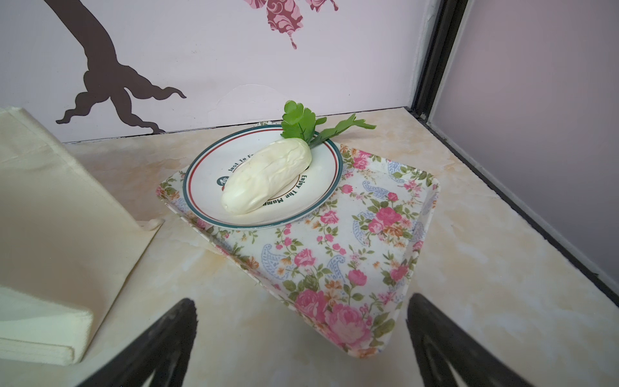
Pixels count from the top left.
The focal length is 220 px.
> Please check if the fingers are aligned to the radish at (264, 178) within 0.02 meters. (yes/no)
No.
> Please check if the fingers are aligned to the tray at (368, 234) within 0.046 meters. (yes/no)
No.
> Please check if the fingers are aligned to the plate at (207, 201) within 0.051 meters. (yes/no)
No.
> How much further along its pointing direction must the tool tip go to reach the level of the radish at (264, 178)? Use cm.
15.1 centimeters.
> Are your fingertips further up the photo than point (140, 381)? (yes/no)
Yes.
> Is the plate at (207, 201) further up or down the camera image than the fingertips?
Up.
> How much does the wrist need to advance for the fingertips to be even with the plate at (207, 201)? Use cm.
16.4 centimeters.
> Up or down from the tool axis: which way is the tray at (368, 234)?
Down.
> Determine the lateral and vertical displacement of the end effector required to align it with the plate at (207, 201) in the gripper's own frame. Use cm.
Left: 11.6 centimeters, down: 4.4 centimeters.
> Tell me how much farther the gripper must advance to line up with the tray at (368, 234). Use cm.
12.1 centimeters.
